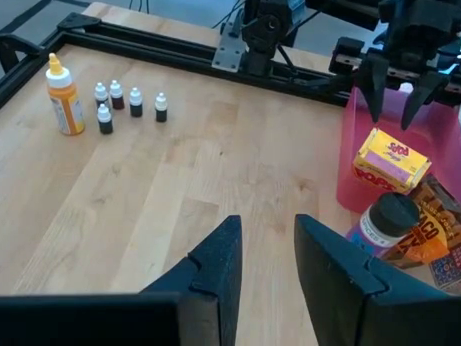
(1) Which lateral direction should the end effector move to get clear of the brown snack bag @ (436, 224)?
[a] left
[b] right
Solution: [a] left
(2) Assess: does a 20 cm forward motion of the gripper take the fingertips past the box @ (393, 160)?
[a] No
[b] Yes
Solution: [a] No
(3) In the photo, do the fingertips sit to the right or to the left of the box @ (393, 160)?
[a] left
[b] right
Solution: [a] left
